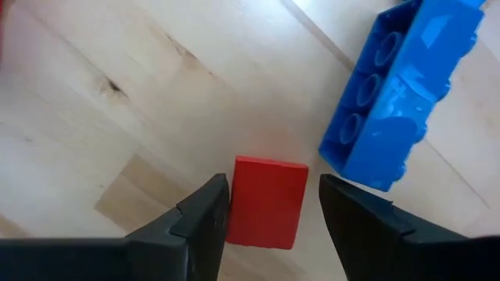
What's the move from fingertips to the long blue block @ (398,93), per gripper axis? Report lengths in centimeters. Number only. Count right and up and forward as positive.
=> (3.8, 4.1, -1.1)
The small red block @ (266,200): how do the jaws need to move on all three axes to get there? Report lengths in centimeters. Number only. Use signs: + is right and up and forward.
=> (-0.5, -0.6, -0.3)
